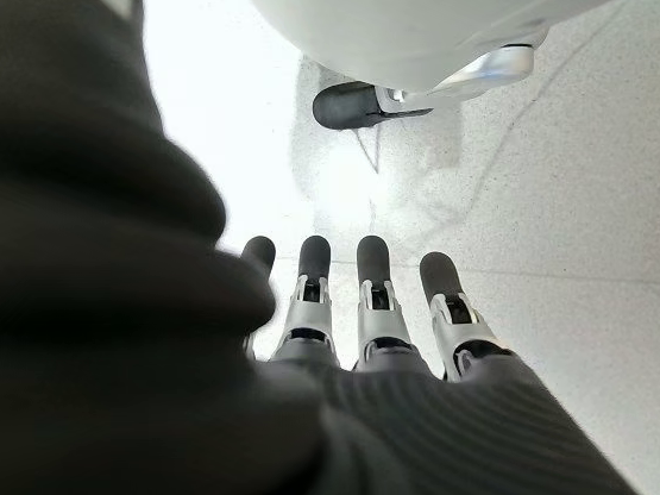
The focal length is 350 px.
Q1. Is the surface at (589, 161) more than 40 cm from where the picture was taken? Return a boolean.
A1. True

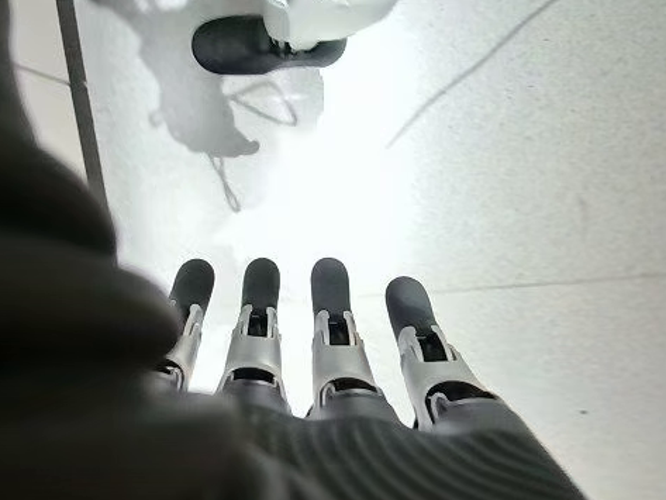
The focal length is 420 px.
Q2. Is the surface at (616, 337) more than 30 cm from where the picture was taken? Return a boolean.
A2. True

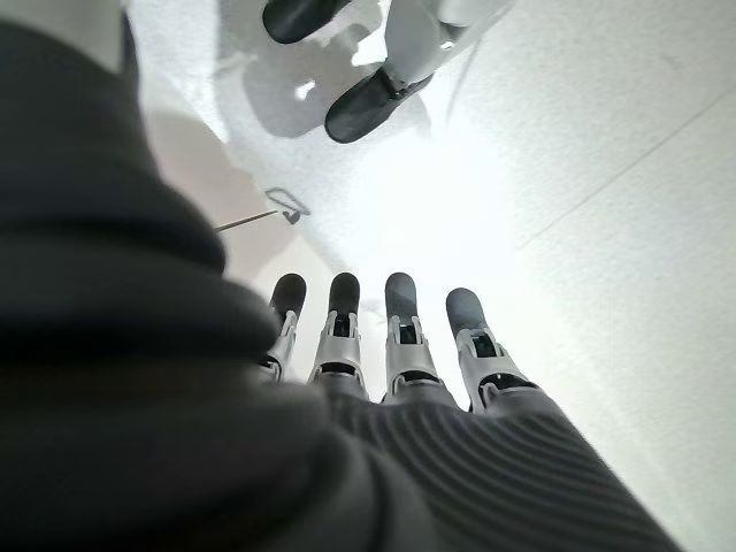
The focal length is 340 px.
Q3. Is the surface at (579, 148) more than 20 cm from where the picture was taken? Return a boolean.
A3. True

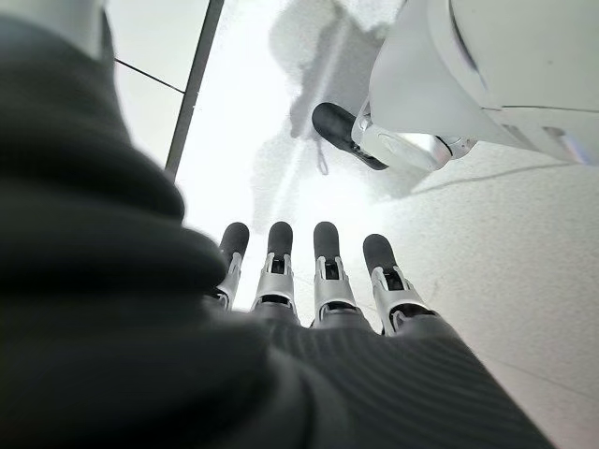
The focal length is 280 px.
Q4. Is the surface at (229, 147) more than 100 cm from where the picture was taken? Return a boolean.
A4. False

